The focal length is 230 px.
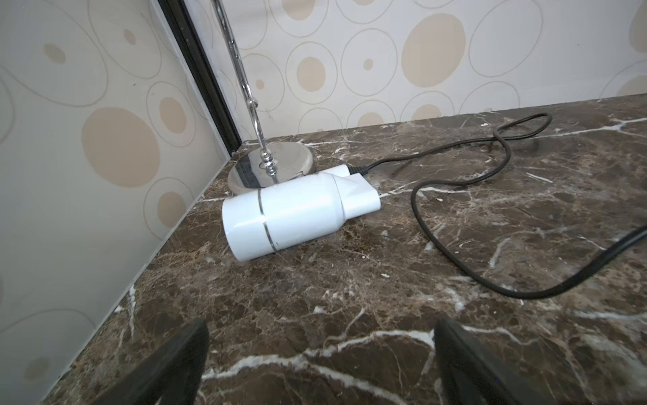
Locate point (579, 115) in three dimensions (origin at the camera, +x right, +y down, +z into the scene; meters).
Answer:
(0.396, -0.124, 0.345)

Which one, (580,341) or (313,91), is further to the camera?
(313,91)

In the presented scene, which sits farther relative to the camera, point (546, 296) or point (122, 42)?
point (122, 42)

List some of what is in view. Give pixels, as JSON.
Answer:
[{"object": "cords", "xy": [414, 201]}]

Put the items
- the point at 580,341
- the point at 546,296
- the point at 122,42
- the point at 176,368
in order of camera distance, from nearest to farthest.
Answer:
the point at 176,368
the point at 580,341
the point at 546,296
the point at 122,42

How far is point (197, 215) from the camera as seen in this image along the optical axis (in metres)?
0.342

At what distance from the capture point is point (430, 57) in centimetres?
40.9

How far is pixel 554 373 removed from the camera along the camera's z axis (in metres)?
0.145

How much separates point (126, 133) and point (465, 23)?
55.8 centimetres

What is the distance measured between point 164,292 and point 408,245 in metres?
0.268

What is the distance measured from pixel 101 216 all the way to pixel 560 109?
699mm

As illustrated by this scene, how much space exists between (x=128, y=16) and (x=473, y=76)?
58.0cm

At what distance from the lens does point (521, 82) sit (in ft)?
1.345

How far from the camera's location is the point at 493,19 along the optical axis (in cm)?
36.9

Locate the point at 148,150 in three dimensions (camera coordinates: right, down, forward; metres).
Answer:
(-0.275, -0.078, 0.362)

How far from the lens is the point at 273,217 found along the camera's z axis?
22.0cm

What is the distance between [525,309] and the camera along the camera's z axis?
174mm

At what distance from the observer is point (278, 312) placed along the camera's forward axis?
0.209 m
